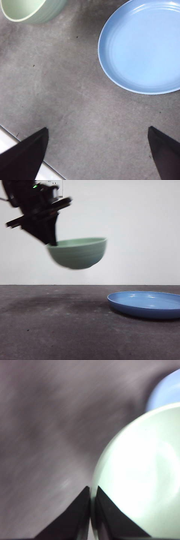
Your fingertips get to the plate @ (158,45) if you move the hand 108 mm right, 35 mm up and 216 mm forward.
